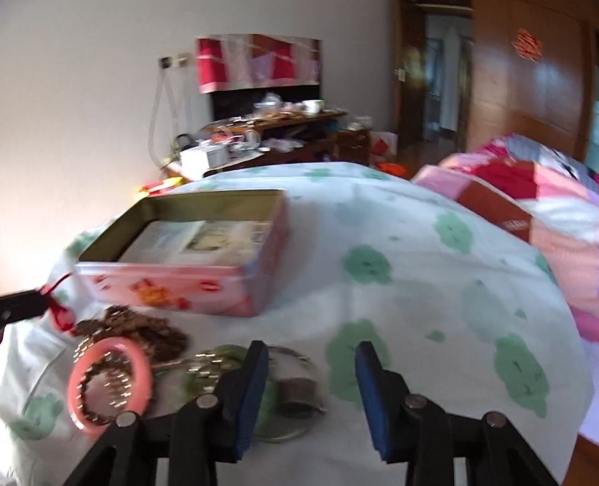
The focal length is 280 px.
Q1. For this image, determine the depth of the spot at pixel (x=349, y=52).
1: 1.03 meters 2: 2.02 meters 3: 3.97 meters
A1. 2: 2.02 meters

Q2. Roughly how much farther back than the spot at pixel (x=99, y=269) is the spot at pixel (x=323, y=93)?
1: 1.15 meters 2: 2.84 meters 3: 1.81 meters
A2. 3: 1.81 meters

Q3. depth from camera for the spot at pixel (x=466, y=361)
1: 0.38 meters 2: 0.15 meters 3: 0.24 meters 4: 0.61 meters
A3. 2: 0.15 meters

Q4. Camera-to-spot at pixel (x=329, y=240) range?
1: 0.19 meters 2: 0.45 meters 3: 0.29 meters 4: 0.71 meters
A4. 3: 0.29 meters

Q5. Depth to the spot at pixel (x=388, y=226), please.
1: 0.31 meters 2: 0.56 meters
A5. 1: 0.31 meters

